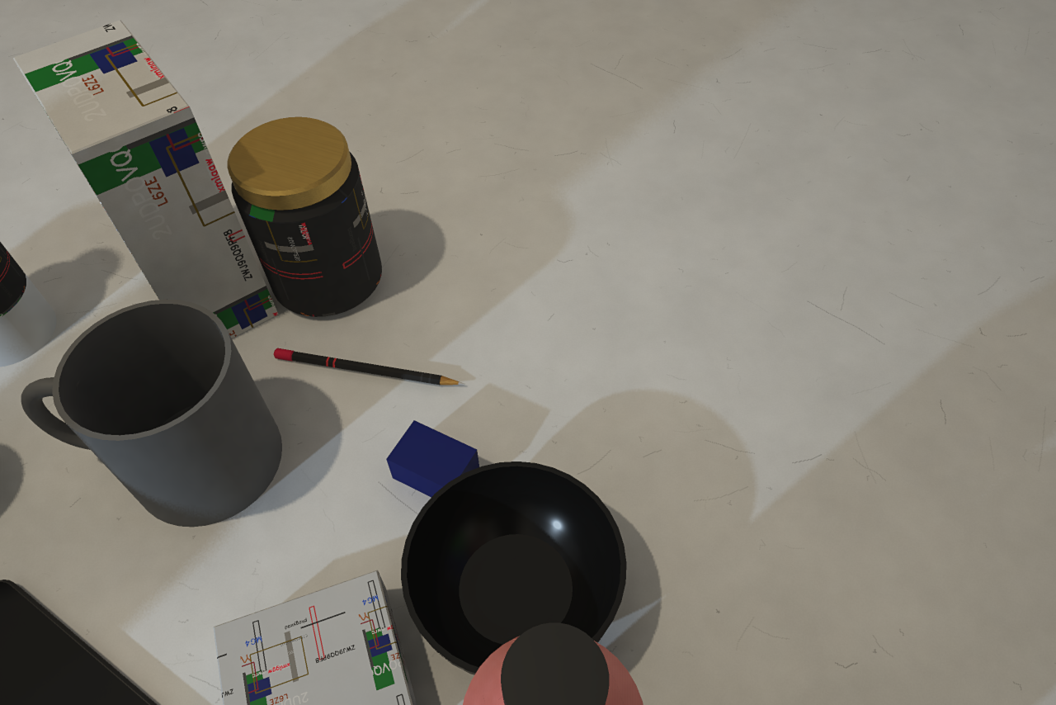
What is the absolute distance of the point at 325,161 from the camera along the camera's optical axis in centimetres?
47.5

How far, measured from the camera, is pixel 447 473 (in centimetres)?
45.2

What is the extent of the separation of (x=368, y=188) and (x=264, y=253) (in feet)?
0.485

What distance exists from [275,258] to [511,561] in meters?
0.239

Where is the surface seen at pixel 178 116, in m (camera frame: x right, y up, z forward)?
(-0.183, 0.123, 0.415)

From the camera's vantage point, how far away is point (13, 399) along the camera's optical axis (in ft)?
1.691

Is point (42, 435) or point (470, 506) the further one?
point (42, 435)

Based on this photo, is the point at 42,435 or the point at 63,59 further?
the point at 42,435

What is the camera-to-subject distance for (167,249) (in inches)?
18.28

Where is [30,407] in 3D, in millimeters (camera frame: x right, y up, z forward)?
(-268, -30, 428)

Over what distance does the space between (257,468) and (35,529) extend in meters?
0.135

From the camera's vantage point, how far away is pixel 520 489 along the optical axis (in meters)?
0.445

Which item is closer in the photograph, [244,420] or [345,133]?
[244,420]

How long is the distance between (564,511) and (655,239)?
9.47 inches

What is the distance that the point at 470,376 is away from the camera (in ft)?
1.707

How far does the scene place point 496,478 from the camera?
0.439 m

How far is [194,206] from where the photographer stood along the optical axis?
0.456 m
